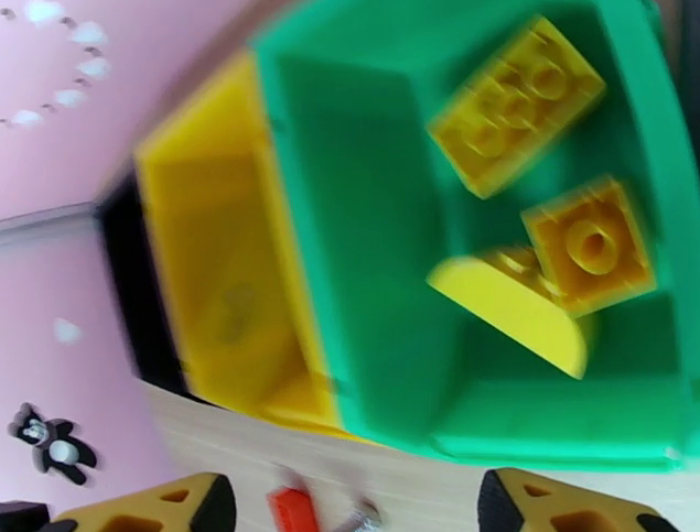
How far is the black bin @ [126, 283] from the green bin @ [357, 251]? Answer: 24.4 centimeters or so.
How far is the spot at pixel [388, 108] from the spot at pixel [131, 487]? Answer: 66.5 centimeters or so.
How far is the spot at pixel [404, 403] from the spot at pixel [121, 136]? Answer: 41.4 centimeters or so.
